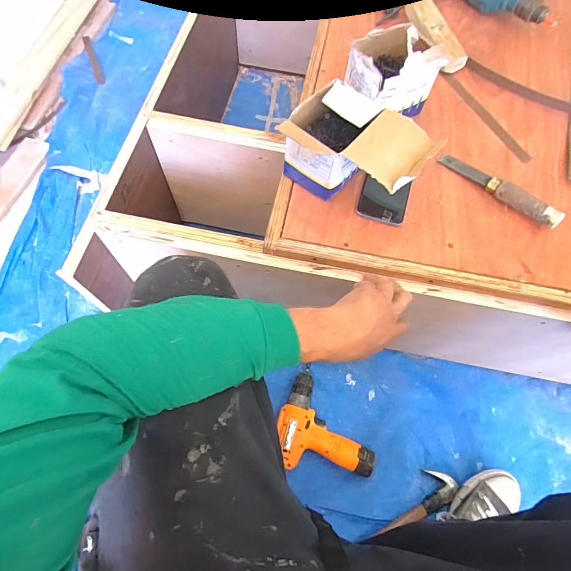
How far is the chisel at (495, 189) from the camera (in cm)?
58.5
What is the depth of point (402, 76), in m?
0.561
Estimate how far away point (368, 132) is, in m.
0.473
